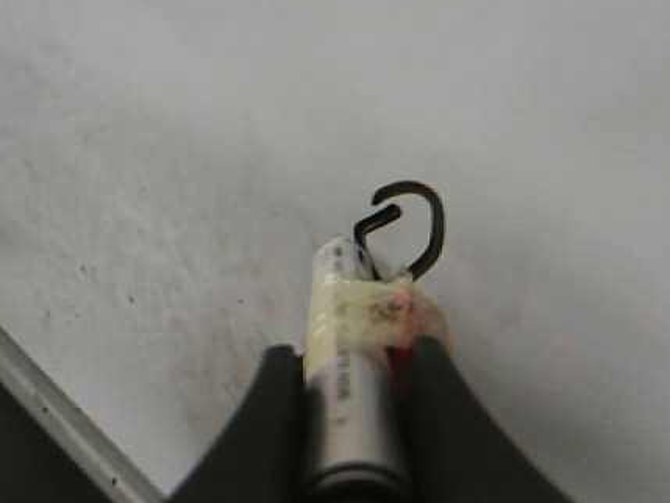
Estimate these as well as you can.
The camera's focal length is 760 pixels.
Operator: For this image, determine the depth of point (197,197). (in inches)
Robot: 10.2 in.
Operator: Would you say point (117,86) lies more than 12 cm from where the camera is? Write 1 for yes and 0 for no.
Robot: 1
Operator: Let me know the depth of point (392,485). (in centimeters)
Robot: 7.8 cm.
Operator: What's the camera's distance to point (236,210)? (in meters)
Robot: 0.251 m.
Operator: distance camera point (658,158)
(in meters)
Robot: 0.178 m.
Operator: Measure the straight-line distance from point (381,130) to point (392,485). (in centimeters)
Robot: 14.8 cm.
